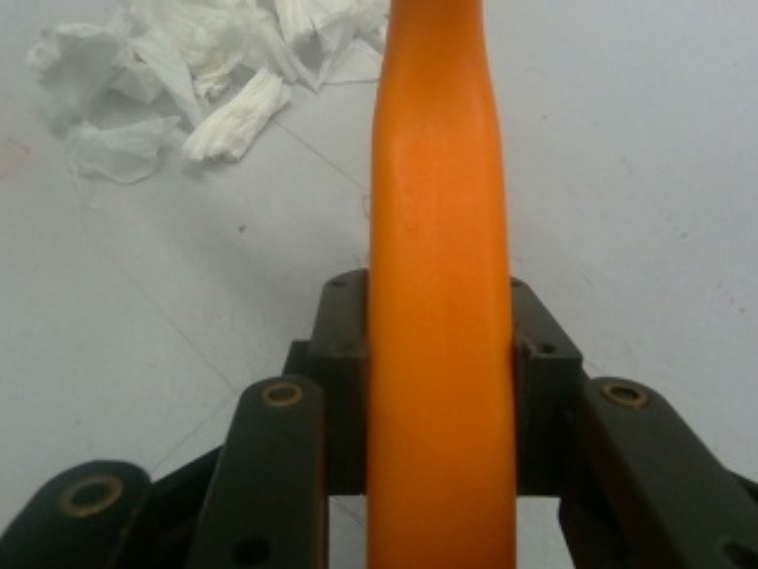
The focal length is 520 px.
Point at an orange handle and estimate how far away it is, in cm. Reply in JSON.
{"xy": [441, 456], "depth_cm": 7.5}
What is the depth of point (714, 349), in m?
0.185
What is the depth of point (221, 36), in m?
0.225
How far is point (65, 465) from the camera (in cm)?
17.2
